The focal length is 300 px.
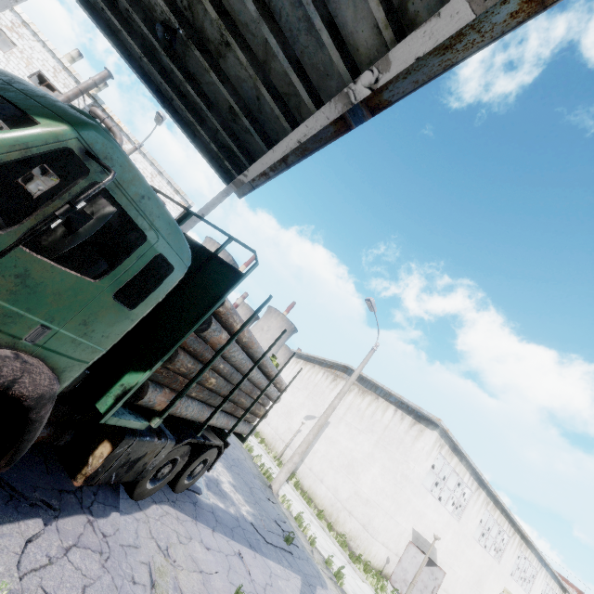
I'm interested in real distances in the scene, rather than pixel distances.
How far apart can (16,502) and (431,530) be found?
2080 centimetres

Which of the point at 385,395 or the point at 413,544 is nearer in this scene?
the point at 413,544

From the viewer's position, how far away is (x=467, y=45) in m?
3.95

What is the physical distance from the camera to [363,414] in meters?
20.4

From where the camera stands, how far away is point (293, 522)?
12.2 m

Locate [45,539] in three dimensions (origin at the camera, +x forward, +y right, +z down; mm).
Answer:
(3688, -3117, 3013)

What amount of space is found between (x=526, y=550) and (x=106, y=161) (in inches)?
1456

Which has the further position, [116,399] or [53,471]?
[53,471]

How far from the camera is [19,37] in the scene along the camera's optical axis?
20.8 m

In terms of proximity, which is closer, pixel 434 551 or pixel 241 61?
pixel 241 61

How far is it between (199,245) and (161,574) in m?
5.04

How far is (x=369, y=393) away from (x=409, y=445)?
4823 millimetres

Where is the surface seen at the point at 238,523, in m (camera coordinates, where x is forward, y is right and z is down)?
(8.18, -1.60, 6.25)

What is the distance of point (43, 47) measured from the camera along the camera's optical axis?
2141cm

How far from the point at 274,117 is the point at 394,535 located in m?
19.9

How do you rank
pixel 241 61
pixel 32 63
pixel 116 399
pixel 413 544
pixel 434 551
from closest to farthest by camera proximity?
1. pixel 116 399
2. pixel 241 61
3. pixel 413 544
4. pixel 434 551
5. pixel 32 63

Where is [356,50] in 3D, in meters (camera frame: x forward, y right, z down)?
(5.38, 1.08, -4.46)

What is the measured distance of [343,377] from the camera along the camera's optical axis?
24.2 metres

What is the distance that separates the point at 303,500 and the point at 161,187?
26.0 metres

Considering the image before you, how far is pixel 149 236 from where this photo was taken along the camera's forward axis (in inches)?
114

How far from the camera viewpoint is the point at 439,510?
57.7ft

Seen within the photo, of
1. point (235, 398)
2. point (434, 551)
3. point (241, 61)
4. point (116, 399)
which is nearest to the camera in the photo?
point (116, 399)

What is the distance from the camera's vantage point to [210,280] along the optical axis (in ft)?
13.6
